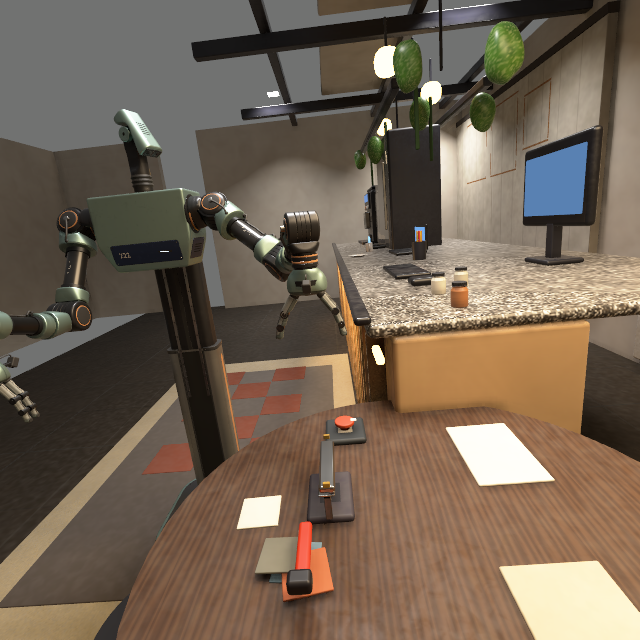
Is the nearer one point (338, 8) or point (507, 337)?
point (507, 337)

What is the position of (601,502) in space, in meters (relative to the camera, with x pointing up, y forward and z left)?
(-0.402, 0.796, -0.620)

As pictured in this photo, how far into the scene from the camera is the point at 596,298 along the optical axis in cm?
122.0

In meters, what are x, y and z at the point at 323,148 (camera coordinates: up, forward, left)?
(3.102, 6.540, -0.063)

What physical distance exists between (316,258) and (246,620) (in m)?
0.687

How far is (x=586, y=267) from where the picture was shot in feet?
5.867

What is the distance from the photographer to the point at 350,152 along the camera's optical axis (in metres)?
6.549

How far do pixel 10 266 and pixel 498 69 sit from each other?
706.7 centimetres

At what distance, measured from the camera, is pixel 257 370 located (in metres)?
3.823

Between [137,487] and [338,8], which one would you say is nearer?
[137,487]

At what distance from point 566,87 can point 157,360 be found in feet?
17.455

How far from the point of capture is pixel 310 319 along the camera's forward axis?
18.852ft

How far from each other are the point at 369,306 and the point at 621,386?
8.349 ft

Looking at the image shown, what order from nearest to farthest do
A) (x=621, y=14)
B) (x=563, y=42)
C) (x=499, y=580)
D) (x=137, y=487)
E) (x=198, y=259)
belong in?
(x=499, y=580) → (x=198, y=259) → (x=137, y=487) → (x=621, y=14) → (x=563, y=42)

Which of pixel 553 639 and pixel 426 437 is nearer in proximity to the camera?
pixel 553 639

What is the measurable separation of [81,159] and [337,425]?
322.14 inches

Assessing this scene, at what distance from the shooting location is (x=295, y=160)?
21.652 feet

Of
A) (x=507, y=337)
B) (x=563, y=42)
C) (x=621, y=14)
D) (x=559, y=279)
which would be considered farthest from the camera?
(x=563, y=42)

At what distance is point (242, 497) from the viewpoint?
3.033 ft

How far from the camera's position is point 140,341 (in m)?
5.491

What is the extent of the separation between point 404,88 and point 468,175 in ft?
14.330

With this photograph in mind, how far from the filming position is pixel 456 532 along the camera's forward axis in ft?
2.490

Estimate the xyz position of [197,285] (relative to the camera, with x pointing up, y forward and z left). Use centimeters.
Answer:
(13.5, 141.6, 48.0)
